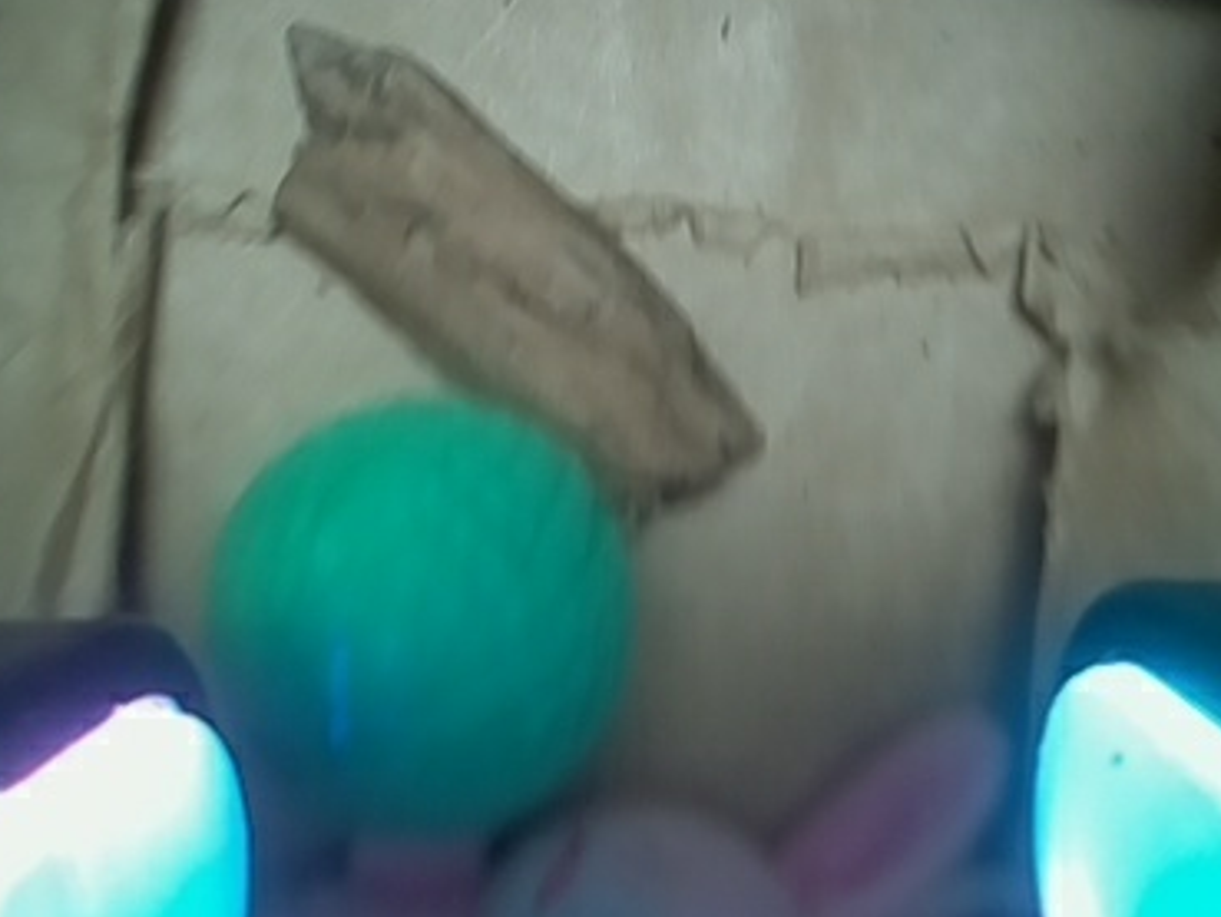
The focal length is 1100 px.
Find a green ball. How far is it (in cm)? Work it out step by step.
Location: (421, 577)
Edges: (421, 402), (421, 832)
Apparent size = 832 − 402 = 430 px
True size ≈ 3.6 cm
Depth = focal length × true size / apparent size = 1100 × 3.6 / 430 = 9.2 cm
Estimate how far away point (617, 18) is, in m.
0.125
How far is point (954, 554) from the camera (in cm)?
12.5
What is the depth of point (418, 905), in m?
0.101
